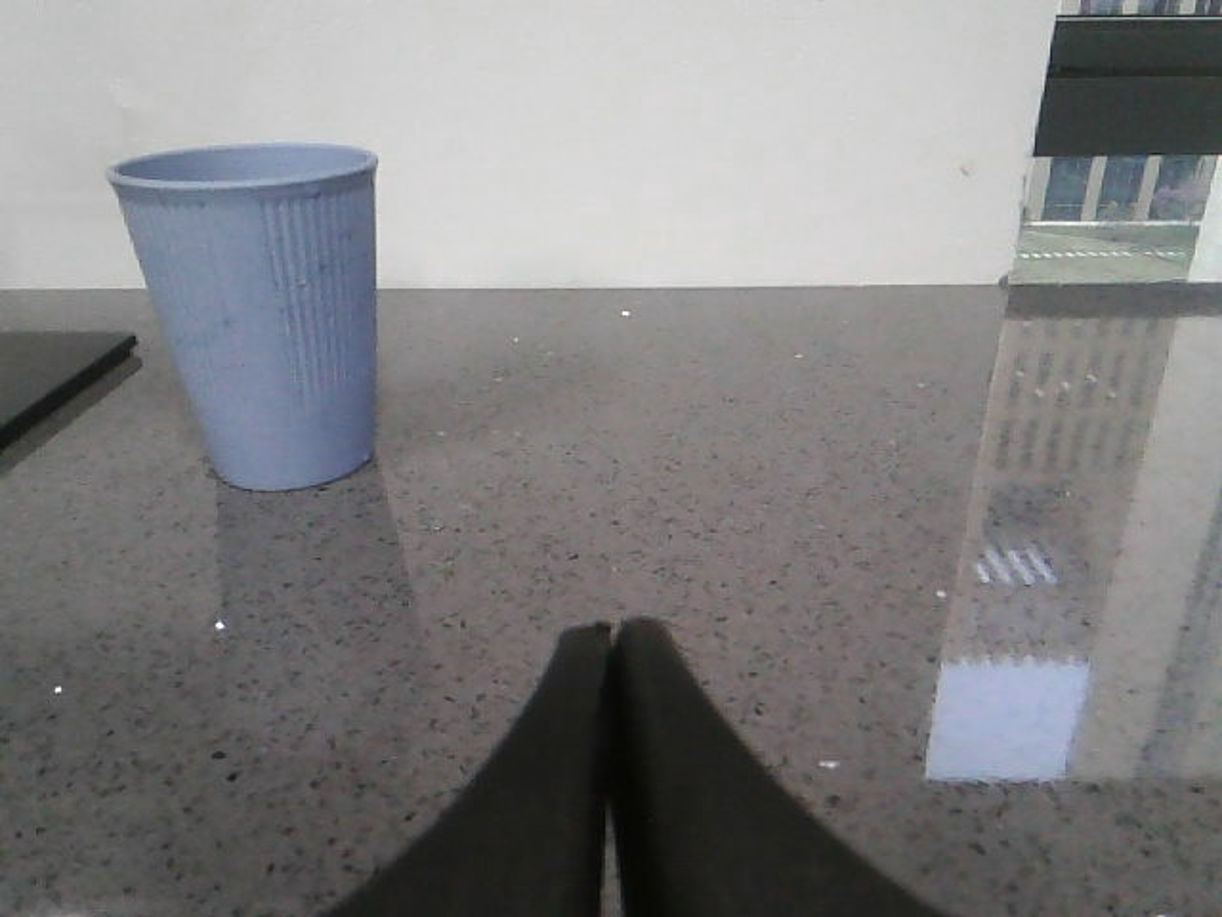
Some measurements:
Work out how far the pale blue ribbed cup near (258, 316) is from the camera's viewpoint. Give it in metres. 0.294 m
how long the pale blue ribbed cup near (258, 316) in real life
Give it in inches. 4.9 in
